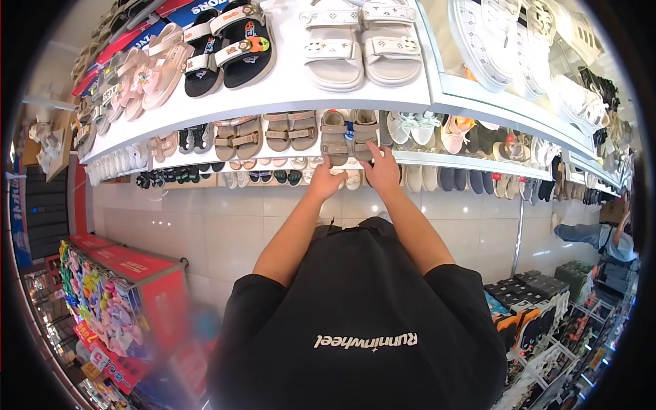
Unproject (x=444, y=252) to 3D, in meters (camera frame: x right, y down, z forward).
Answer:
(0.249, 0.101, 0.391)

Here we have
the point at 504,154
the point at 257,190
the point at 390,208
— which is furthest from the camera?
the point at 257,190

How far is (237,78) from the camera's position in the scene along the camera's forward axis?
0.215m

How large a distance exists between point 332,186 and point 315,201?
6.1 centimetres

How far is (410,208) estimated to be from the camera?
1.565 feet

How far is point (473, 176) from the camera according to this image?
113.2 cm

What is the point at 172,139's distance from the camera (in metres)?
0.664

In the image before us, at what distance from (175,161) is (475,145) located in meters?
1.558

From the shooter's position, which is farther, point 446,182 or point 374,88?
point 446,182

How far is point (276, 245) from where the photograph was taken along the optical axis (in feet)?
1.423

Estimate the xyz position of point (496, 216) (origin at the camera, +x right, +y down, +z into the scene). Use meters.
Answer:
(1.549, 0.099, 1.470)

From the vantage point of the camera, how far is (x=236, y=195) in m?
1.560

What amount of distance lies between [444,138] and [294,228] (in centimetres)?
69.9

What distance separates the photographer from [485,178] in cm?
112.6

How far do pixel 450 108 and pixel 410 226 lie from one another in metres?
0.284

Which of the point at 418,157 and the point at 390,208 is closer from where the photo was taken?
the point at 390,208

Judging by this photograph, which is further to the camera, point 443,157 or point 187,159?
point 443,157

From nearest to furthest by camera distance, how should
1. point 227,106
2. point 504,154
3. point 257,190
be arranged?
1. point 227,106
2. point 504,154
3. point 257,190

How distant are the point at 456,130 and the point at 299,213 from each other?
0.661 m

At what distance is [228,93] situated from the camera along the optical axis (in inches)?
9.50

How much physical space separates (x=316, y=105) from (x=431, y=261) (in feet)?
1.193

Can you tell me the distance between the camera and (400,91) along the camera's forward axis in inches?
8.70

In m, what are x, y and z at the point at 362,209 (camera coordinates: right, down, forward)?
(0.247, 0.027, 1.506)
